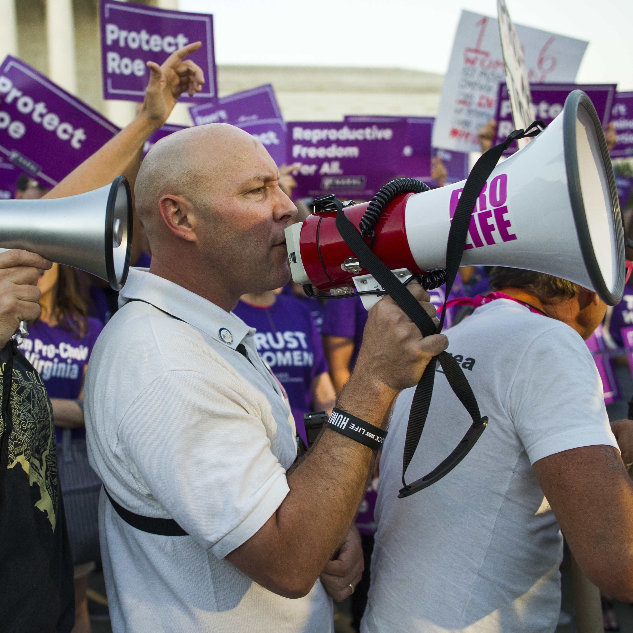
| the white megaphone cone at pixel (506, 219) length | 39.6 centimetres. |
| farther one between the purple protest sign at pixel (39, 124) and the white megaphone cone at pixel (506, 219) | The purple protest sign. |
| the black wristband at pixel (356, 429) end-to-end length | 7.6 centimetres. |
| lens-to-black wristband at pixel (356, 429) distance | 99.2 centimetres. |
